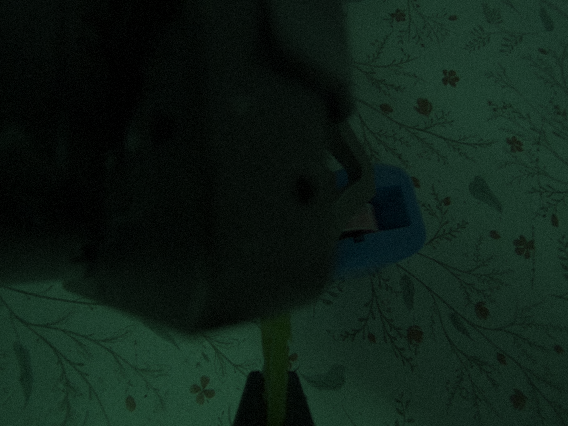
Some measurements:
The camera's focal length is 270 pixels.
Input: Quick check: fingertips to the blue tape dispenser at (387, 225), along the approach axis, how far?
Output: 78 mm
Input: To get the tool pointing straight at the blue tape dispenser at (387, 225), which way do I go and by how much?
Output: 64 mm to the right, 24 mm up
